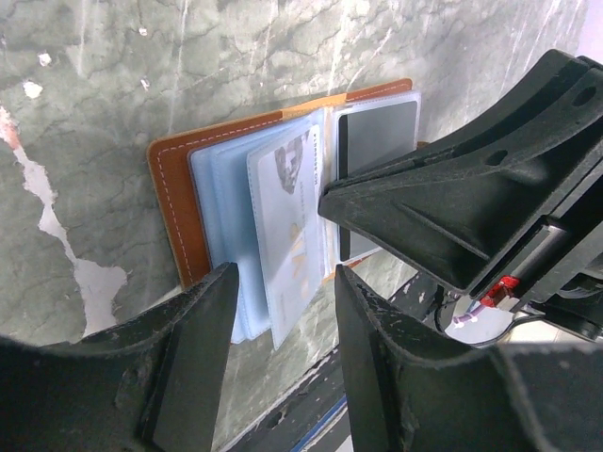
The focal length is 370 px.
Operator: how far ahead of the gripper tips is the brown wallet along its axis
(a) 0.8cm (b) 1.8cm
Robot: (b) 1.8cm
Operator: Is the gripper pointing at the brown wallet tightly enough, meaning within 3.3cm?
(a) Yes (b) No
Robot: (b) No
